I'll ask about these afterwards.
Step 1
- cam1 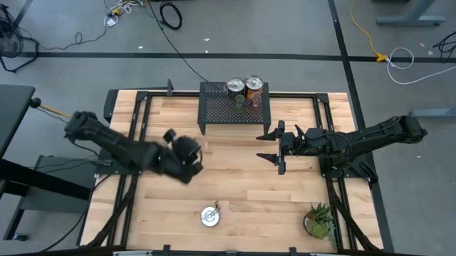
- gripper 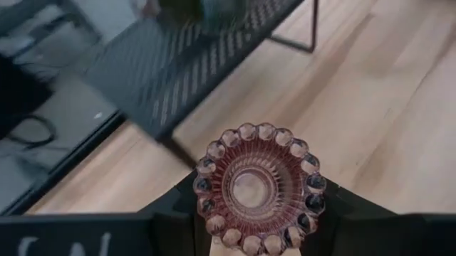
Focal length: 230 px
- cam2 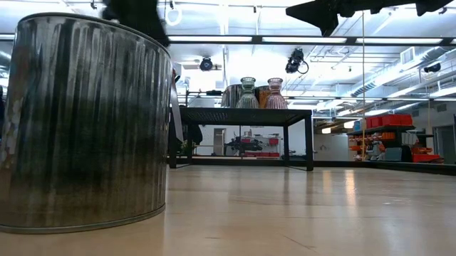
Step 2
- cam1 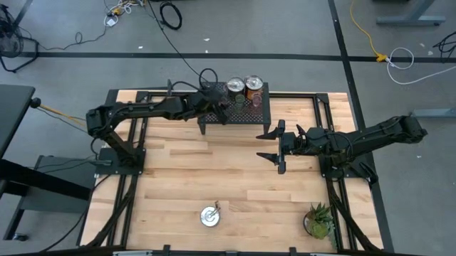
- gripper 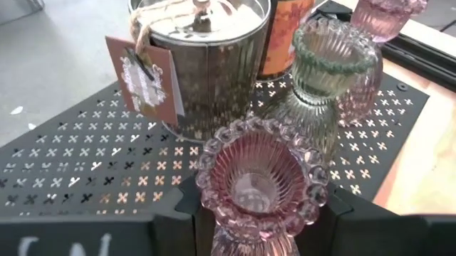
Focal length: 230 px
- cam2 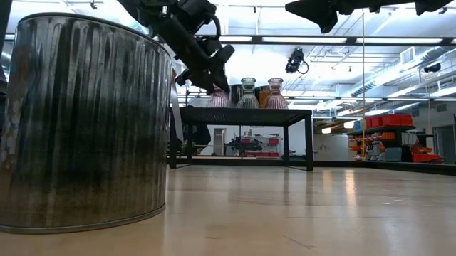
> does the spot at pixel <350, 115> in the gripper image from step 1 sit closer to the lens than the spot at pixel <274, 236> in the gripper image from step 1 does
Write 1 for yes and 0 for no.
0
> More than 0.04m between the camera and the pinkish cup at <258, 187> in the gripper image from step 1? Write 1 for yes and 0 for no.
1
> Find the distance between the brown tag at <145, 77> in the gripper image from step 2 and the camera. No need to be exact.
0.12m.
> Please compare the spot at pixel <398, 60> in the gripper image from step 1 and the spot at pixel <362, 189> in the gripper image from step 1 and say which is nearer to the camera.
The spot at pixel <362, 189> in the gripper image from step 1.
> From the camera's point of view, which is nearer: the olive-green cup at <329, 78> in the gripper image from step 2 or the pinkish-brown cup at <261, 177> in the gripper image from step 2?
The pinkish-brown cup.
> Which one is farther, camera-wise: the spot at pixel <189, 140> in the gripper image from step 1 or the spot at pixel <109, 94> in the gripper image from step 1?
The spot at pixel <189, 140> in the gripper image from step 1.
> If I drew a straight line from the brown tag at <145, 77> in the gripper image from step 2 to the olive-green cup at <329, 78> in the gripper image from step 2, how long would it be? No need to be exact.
0.09m.
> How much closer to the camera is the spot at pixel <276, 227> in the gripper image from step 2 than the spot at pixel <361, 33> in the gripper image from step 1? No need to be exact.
0.36m.
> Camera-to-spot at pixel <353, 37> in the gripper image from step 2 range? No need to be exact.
0.11m.
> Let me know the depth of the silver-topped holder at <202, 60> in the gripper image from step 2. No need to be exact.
0.11m.
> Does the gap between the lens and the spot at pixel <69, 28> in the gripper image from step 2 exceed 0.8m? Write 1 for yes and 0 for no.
1
